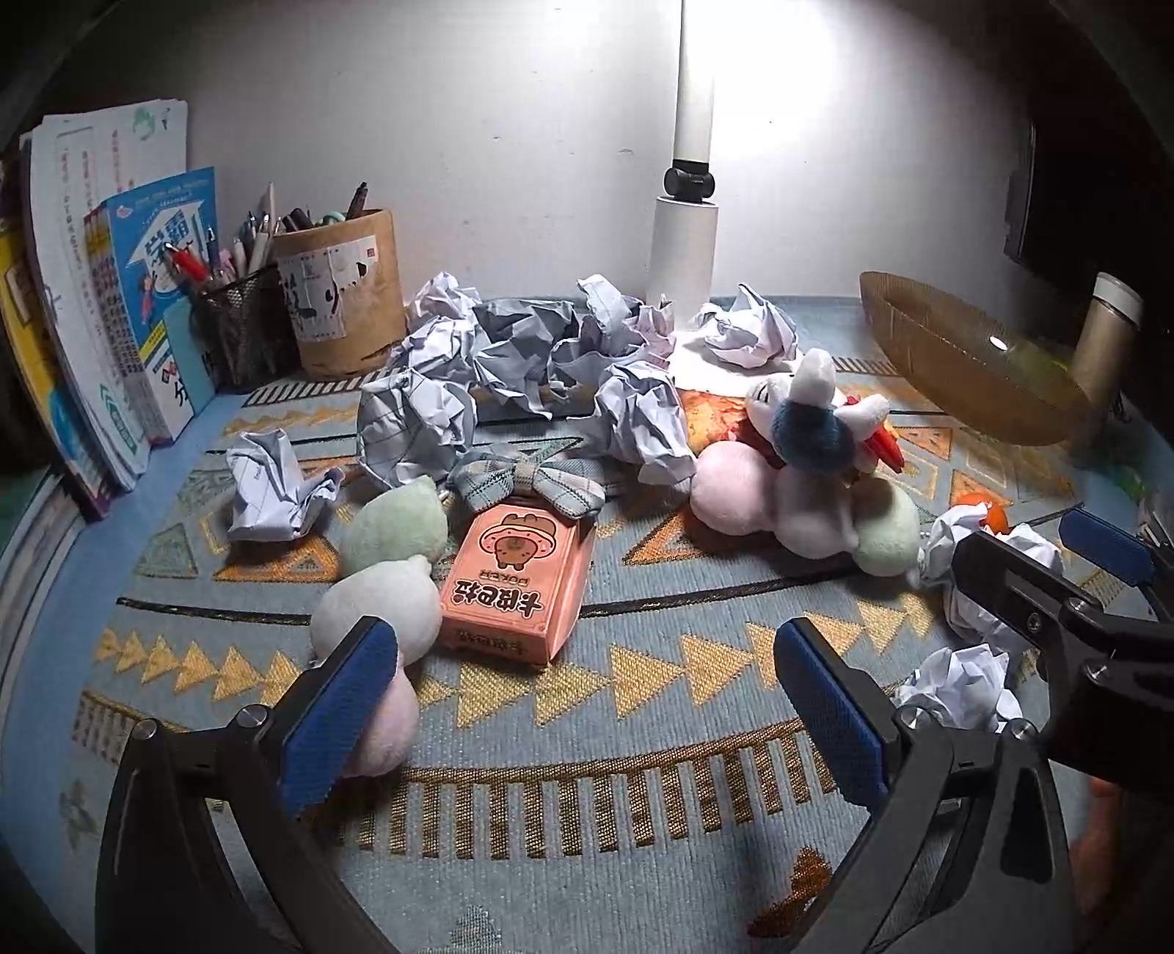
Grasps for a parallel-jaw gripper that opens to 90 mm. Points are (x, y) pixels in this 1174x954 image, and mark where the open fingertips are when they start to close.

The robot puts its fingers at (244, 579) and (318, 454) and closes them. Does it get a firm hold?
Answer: Yes

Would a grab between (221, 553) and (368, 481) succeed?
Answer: No

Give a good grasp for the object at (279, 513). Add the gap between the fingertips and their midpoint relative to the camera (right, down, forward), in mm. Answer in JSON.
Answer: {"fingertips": [[264, 564], [310, 460]], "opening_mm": 74, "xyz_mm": [-147, 8, 191]}

